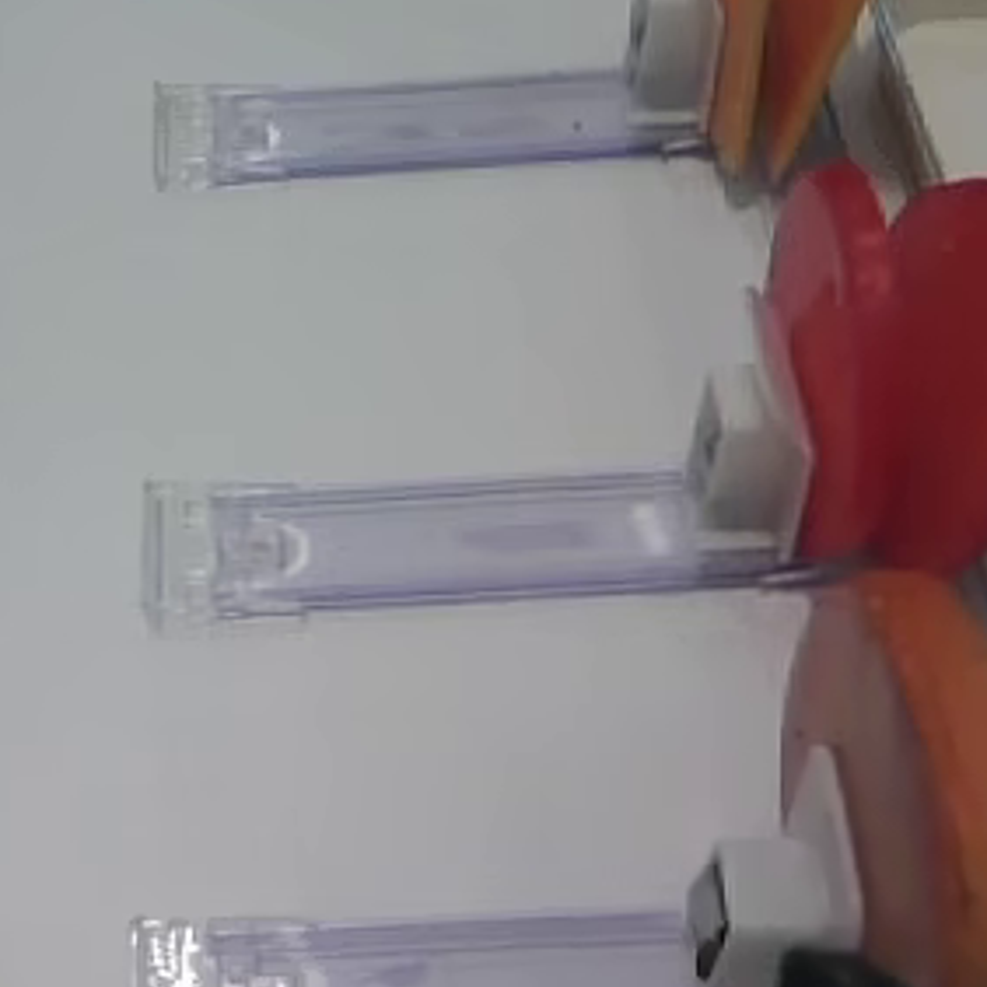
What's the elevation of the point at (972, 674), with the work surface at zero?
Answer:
9.8 cm.
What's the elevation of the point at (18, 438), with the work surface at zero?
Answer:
0.0 cm.
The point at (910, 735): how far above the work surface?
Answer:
9.2 cm.
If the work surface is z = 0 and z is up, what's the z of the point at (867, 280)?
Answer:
7.7 cm.
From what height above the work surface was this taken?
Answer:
31.3 cm.
